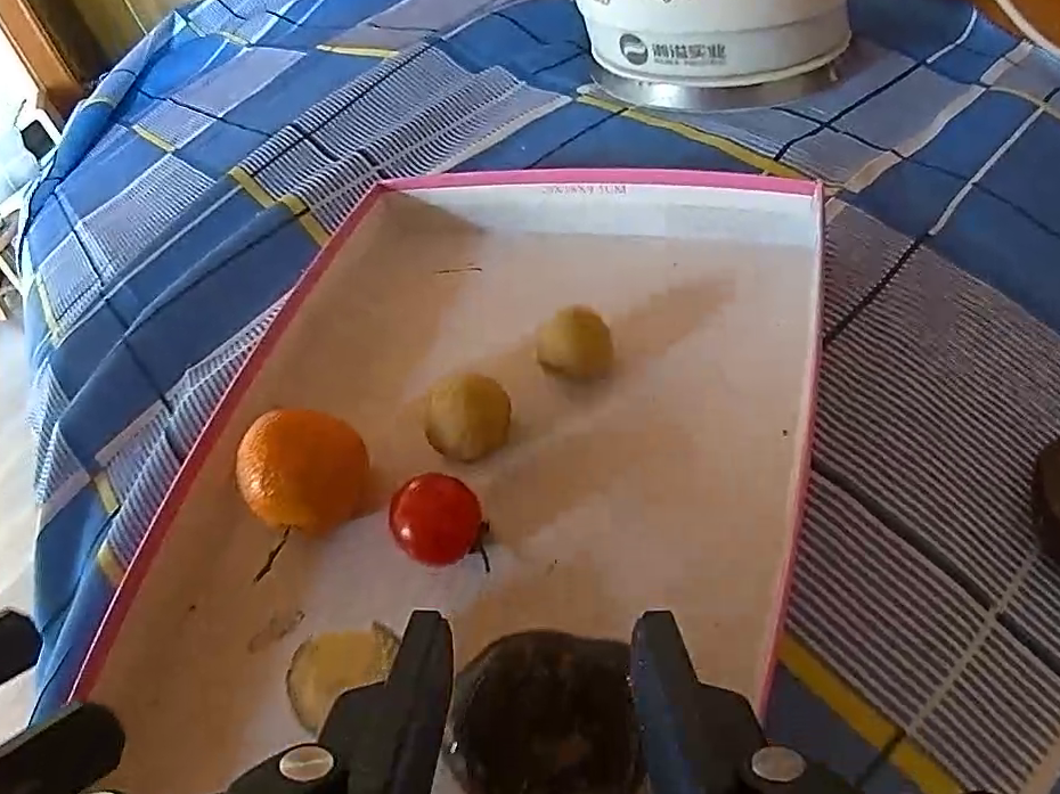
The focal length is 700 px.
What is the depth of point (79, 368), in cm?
32.6
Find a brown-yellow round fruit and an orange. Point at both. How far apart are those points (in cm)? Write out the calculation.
Brown-yellow round fruit: at (470, 406), depth ≈ 20.8 cm
Orange: at (304, 463), depth ≈ 19.6 cm
Offset in the image plane ≈ 5.0 cm
Depth offset = 20.8 − 19.6 = 1.2 cm
Distance = √(offset in the image plane² + depth offset²) = √(5.0² + 1.2²) = 5.1 cm
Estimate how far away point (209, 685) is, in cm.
19.9
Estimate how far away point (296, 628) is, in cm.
20.4
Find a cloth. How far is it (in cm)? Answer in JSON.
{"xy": [1040, 267], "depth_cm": 21.3}
